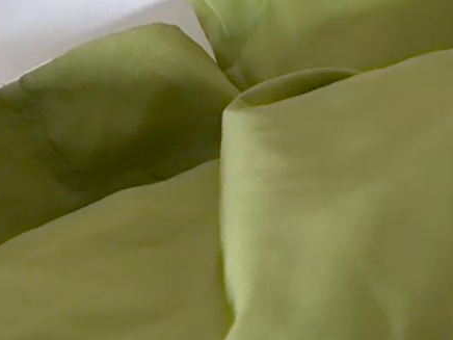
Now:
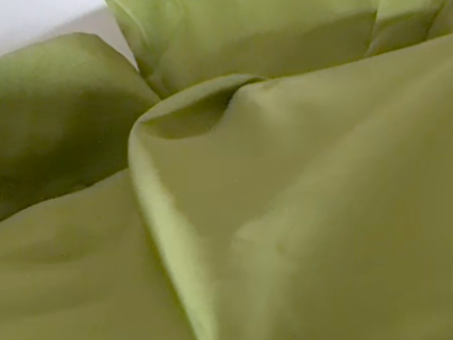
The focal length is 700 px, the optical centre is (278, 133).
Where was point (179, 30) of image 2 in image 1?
[261, 23]
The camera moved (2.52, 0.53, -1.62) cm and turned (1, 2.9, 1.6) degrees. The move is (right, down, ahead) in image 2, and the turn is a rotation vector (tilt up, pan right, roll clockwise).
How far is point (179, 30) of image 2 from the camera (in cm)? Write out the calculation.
Match in image 1: (261, 23)
Lens distortion: small, but non-square pixels can throw off triangulation
Estimated depth ≈ 36.6 cm
